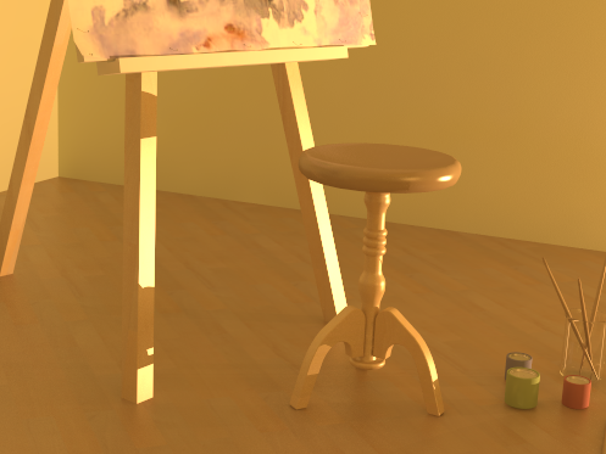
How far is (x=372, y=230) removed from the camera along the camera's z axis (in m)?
2.34

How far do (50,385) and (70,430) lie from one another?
0.82ft

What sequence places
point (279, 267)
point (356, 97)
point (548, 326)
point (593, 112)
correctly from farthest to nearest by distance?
1. point (356, 97)
2. point (593, 112)
3. point (279, 267)
4. point (548, 326)

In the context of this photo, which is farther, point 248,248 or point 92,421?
point 248,248

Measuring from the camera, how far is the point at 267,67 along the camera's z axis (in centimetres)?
420

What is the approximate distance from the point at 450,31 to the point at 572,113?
1.72 feet

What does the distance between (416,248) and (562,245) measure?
21.9 inches

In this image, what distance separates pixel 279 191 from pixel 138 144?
1.96 m

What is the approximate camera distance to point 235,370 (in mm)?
2559

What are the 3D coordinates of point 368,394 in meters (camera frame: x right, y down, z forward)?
(0.15, 0.38, 2.45)

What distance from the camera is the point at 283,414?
232cm

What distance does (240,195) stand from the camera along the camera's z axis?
436 cm

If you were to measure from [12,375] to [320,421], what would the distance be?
0.72 m

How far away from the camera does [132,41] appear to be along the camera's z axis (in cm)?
225

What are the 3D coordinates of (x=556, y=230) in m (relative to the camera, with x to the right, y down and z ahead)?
(0.91, 0.01, 3.89)

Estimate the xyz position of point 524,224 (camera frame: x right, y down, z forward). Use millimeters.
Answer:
(804, -9, 3931)

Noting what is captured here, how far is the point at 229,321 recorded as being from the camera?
114 inches

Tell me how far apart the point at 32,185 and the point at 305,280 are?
0.86 meters

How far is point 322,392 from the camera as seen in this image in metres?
2.45

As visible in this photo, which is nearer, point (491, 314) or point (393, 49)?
point (491, 314)

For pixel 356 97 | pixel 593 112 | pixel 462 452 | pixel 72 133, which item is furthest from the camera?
pixel 72 133

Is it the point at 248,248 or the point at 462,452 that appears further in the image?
the point at 248,248

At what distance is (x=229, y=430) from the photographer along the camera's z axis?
2.23m
